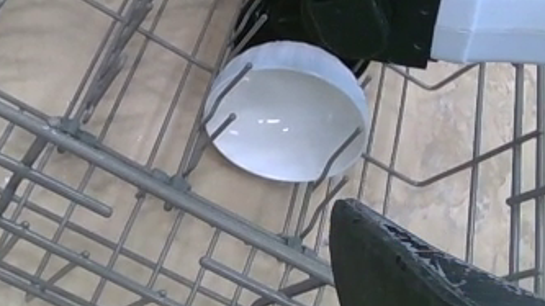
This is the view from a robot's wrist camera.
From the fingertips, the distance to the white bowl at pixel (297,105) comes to 0.331 metres.
